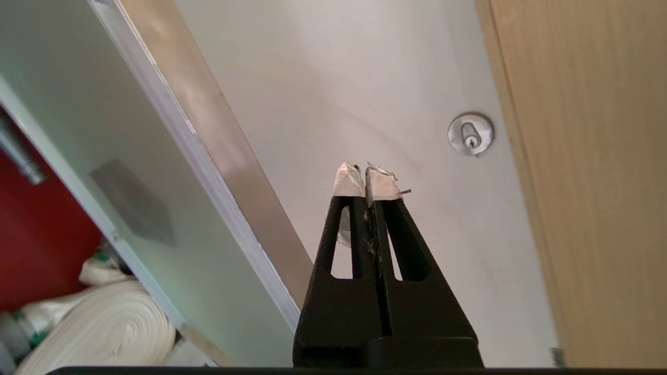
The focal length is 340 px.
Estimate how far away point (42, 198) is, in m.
0.673
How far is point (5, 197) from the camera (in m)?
0.626
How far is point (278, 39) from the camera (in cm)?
40.8
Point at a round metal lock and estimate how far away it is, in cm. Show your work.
Location: (471, 128)
Opposite edges: (448, 134), (493, 134)
Size in the image = 493 - 448 = 45 px
Real size: about 4.6 cm
Distance from the camera = focal length * real size / size in the image = 340 * 4.6 / 45 = 34.8 cm
